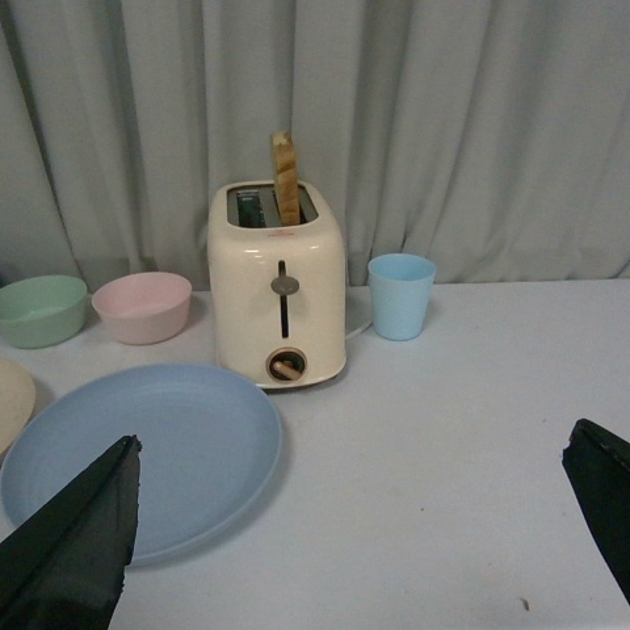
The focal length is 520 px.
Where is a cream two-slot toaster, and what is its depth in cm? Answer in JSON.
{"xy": [278, 281], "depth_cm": 45.0}
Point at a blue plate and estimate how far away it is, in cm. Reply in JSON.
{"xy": [205, 425], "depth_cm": 48.5}
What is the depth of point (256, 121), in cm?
60.1
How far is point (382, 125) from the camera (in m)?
0.611
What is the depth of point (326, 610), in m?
0.339
